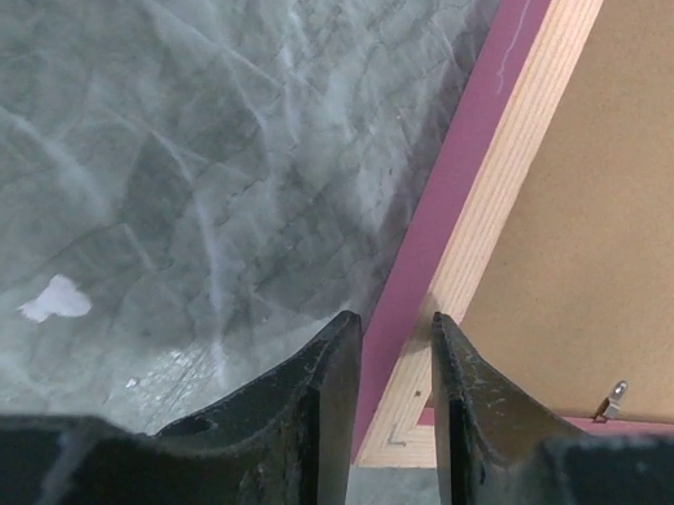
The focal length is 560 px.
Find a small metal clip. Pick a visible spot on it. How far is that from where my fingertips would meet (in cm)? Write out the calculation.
Where the fingertips would meet: pixel (394, 321), depth ≈ 14.9 cm
Small metal clip: pixel (607, 411), depth ≈ 22.7 cm
Ahead = object depth - fingertip depth = 22.7 - 14.9 = 7.8 cm
Right of the fingertips ≈ 8.3 cm
Down from the fingertips ≈ 4.6 cm
Total distance = sqrt(ahead^2 + right^2 + down^2) = sqrt(7.8^2 + 8.3^2 + 4.6^2) = 12.3 cm
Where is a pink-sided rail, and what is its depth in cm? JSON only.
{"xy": [462, 154], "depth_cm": 14.7}
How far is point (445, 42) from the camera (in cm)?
14.3
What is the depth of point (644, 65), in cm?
16.9
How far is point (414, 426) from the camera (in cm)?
16.5
